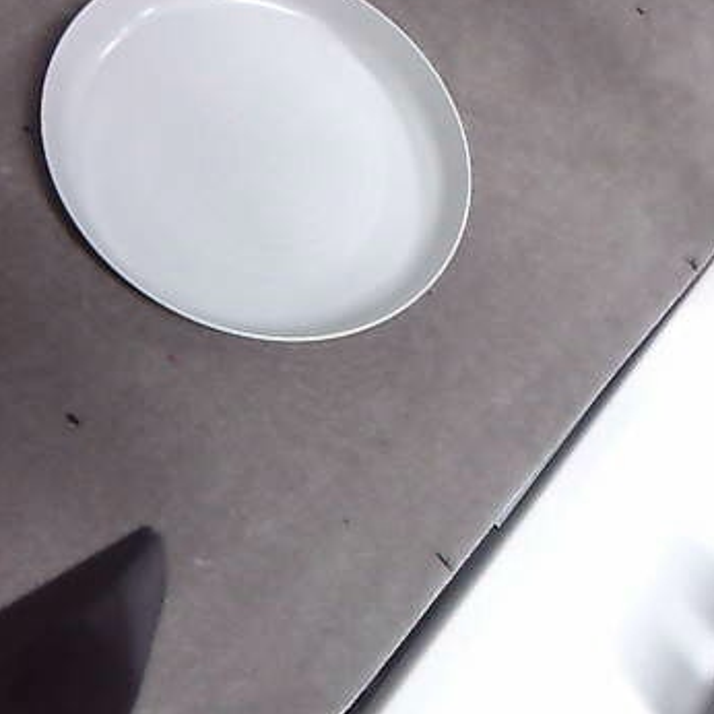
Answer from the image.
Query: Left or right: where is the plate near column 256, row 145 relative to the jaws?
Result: left
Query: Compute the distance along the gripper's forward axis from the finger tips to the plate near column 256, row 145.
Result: ~31.8 cm
